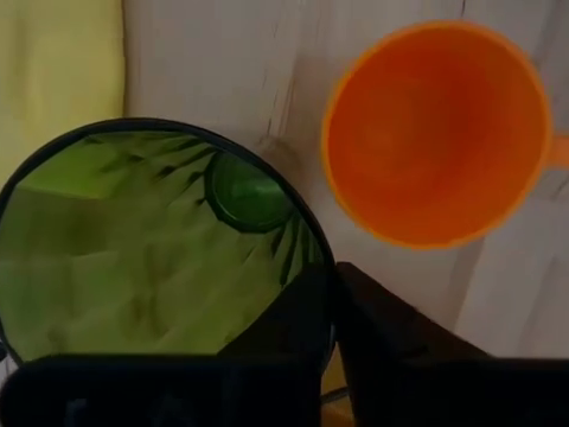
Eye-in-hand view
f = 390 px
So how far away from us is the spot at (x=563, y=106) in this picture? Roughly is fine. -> 0.22 metres
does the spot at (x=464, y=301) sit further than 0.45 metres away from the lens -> Nope
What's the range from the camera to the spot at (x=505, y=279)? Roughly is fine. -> 0.25 metres
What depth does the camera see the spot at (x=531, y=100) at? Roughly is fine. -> 0.14 metres
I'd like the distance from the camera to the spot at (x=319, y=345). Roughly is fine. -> 0.06 metres
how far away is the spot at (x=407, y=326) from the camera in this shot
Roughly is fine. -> 0.07 metres
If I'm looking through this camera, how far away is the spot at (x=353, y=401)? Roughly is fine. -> 0.08 metres
